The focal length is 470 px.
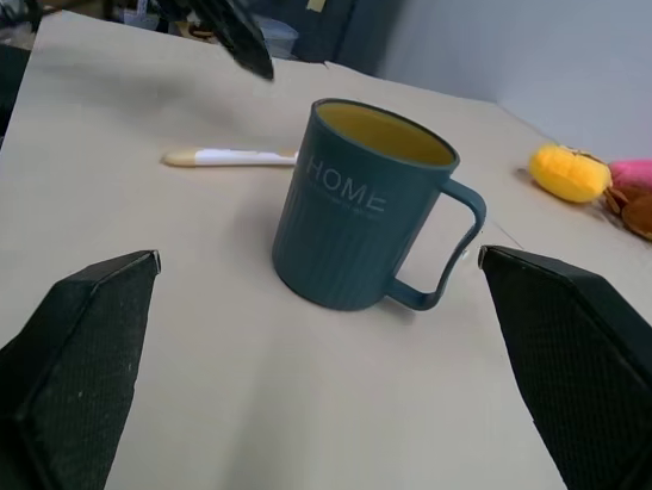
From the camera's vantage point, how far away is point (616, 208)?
0.52 m

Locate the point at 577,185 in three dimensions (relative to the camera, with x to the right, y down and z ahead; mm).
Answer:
(265, -63, 503)

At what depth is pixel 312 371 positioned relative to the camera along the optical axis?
208 mm

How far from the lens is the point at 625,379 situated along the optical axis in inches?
2.50

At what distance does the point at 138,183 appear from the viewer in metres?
0.28

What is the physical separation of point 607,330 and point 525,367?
22 millimetres

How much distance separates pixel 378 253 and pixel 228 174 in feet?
0.48

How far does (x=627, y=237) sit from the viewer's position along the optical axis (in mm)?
504

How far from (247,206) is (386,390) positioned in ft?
0.48

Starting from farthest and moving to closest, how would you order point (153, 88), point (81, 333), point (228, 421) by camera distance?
point (153, 88) → point (228, 421) → point (81, 333)

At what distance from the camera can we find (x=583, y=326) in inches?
2.82

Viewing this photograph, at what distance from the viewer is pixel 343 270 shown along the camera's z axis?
23.0 cm

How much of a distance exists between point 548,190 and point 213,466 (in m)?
0.48

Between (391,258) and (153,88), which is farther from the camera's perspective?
(153,88)

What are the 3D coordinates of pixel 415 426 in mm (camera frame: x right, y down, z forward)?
(37, 76, 201)

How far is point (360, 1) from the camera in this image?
1041mm

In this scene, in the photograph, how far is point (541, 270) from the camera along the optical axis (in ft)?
0.27

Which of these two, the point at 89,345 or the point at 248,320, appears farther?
the point at 248,320

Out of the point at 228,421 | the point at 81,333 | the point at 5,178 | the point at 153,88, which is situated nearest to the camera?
the point at 81,333

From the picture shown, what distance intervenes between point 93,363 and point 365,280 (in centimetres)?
17.6

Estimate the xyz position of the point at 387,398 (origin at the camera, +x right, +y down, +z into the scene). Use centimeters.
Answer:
(2.7, 6.7, 20.9)

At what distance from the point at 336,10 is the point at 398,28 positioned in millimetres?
144

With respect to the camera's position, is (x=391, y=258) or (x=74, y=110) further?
(x=74, y=110)
